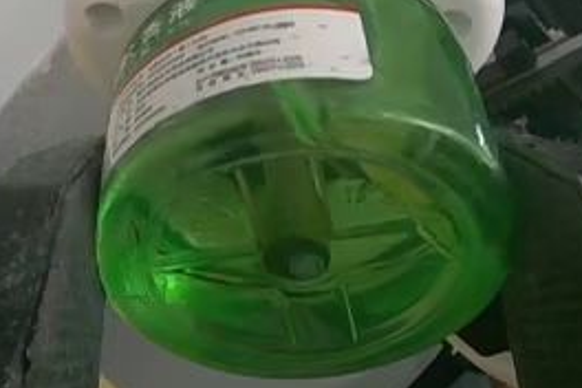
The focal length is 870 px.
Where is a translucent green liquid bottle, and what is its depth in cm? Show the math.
Position in the image: (305, 217)
Edges: (109, 145), (508, 189)
Size in pixels = sqrt((508 - 109)^2 + (189 - 145)^2) = 401 px
Physical size: about 4.0 cm
Depth = focal length * physical size / size in pixels = 870 * 4.0 / 401 = 8.7 cm
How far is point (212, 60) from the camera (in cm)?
8.6
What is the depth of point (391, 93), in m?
0.08
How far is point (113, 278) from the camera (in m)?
0.09
